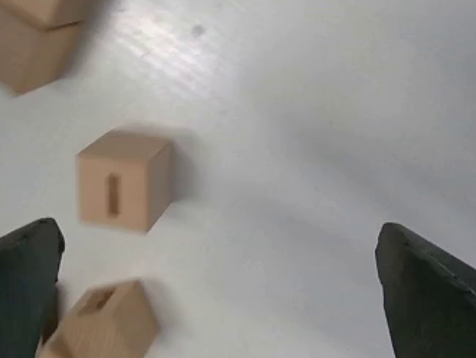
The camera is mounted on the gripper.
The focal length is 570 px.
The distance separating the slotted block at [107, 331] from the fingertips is 11.8 cm.
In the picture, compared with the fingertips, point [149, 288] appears lower.
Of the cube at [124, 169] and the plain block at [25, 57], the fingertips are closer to the cube.
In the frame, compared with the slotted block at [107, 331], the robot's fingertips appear higher.
